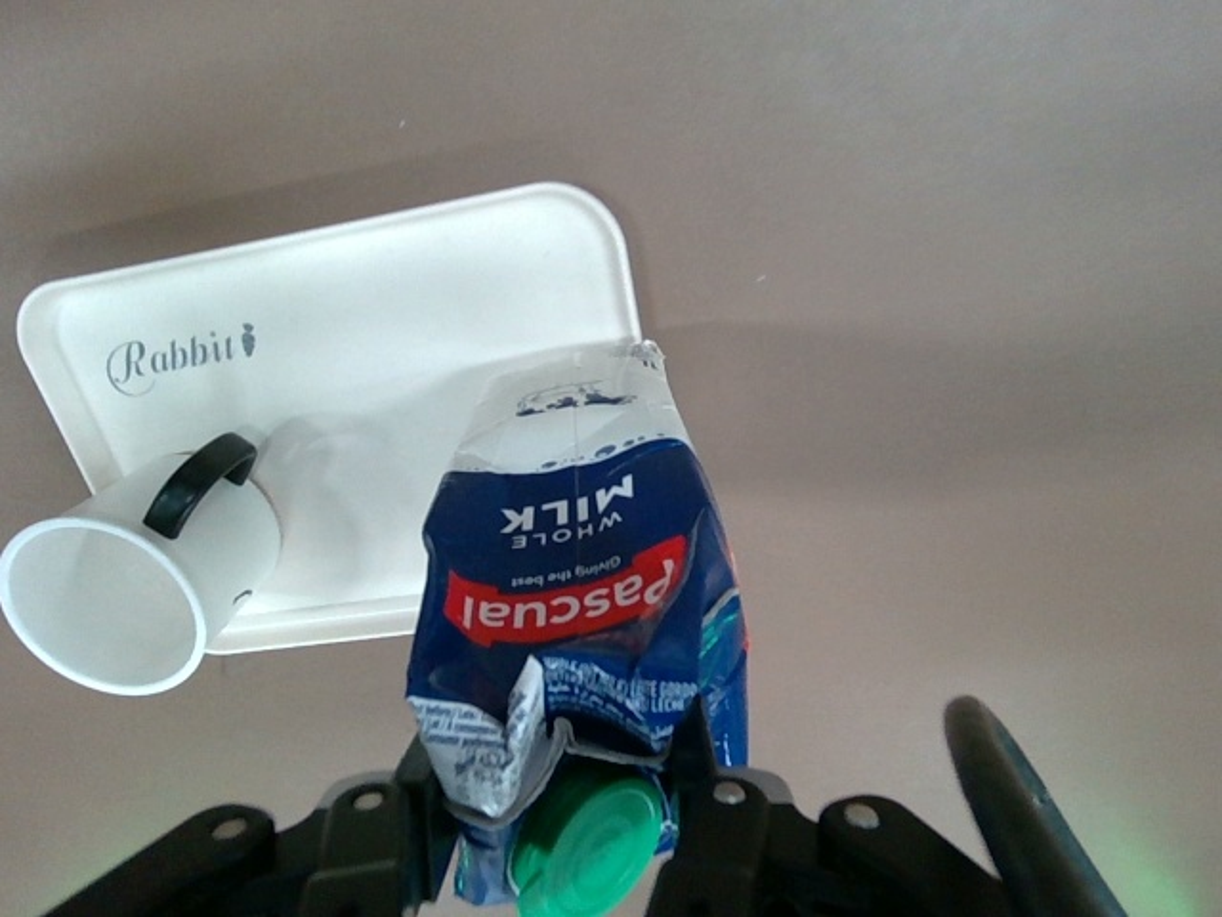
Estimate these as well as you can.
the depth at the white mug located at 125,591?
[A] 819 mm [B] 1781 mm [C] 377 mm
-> [C] 377 mm
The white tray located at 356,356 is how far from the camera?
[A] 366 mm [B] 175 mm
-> [A] 366 mm
